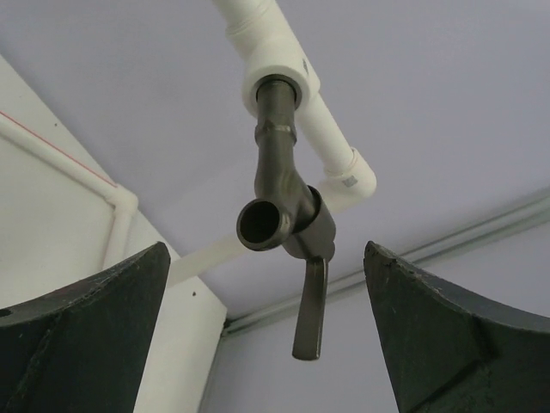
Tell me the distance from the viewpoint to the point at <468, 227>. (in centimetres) The depth is 56 cm.
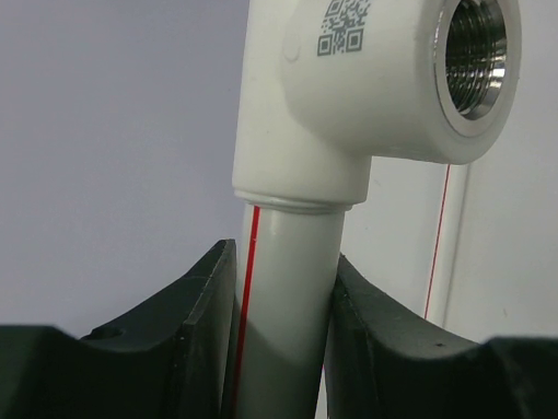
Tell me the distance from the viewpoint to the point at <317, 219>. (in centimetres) The depth is 11 cm.
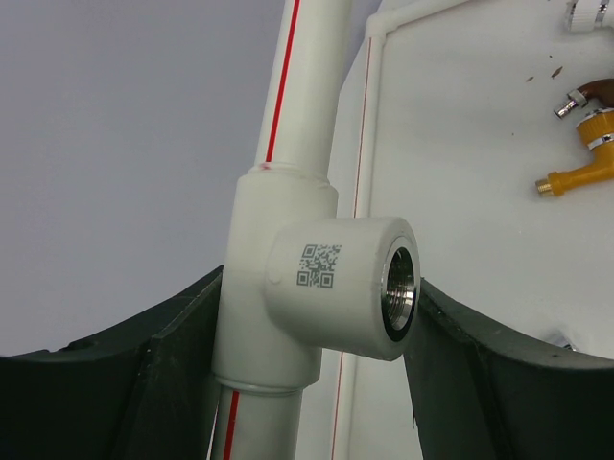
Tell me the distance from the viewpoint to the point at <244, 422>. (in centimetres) The depth is 11 cm.
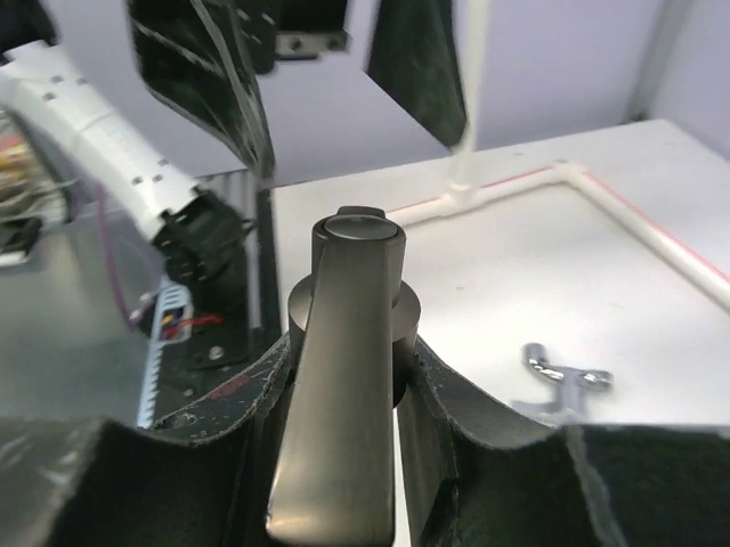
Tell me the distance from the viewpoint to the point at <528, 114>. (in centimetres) The depth is 81 cm.
